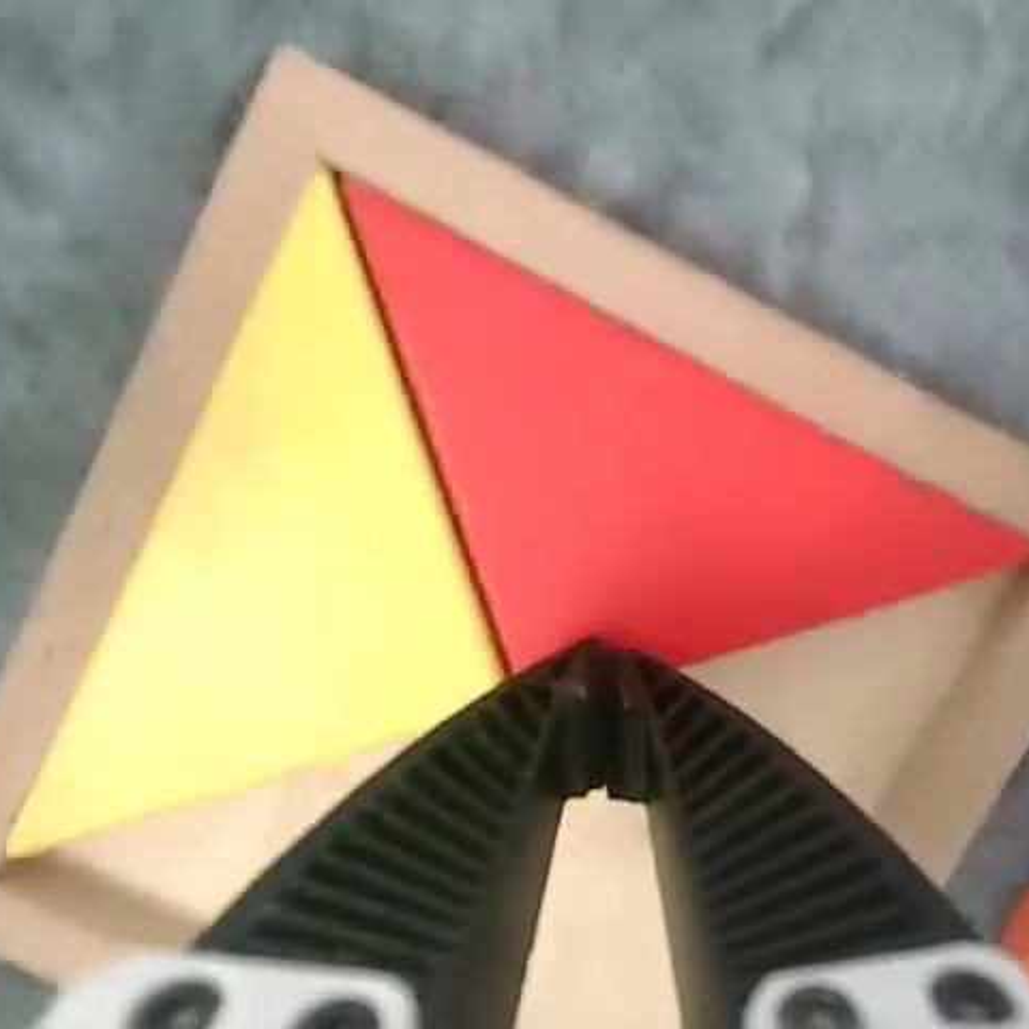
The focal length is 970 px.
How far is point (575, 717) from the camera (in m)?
0.112
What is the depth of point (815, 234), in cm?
12.7
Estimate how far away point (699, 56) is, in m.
0.124
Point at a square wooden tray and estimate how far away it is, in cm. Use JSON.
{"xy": [937, 687], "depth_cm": 13.2}
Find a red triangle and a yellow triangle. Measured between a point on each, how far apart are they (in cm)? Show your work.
Red triangle: at (650, 509), depth ≈ 12.4 cm
Yellow triangle: at (299, 622), depth ≈ 12.6 cm
Offset in the image plane ≈ 4.8 cm
Depth offset = 12.6 - 12.4 = 0.2 cm
Distance = sqrt(offset in the image plane^2 + depth offset^2) = sqrt(4.8^2 + 0.2^2) = 4.8 cm
